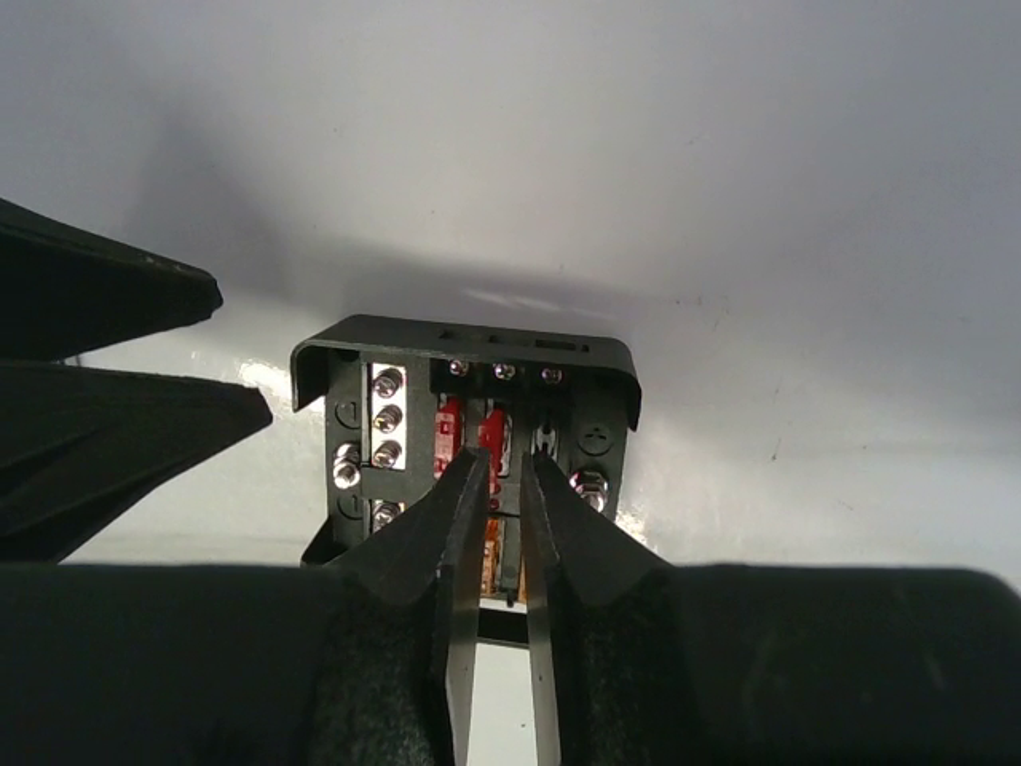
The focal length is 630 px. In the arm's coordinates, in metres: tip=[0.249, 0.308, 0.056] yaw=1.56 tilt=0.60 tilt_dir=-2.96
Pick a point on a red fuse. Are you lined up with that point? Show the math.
Red fuse: at (449, 415)
Where the gripper would land if lowered straight down: (500, 442)
Offset right in the image: about -0.012 m
Offset up in the image: about 0.008 m
Image right, in the arm's axes = (cos(yaw), sin(yaw)) = (cos(1.56), sin(1.56)) = (0.011, 1.000)
Image up, in the arm's axes = (-sin(yaw), cos(yaw)) = (-1.000, 0.011)
Move = offset right * image right + offset up * image up = -0.012 * (0.011, 1.000) + 0.008 * (-1.000, 0.011) = (-0.008, -0.012) m
Target = tip + move = (0.249, 0.308) + (-0.008, -0.012) = (0.241, 0.296) m
Distance to move = sqrt((-0.008)^2 + (-0.012)^2) = 0.014 m
Lined up (within 0.02 m)? 0.014 < 0.02, so yes
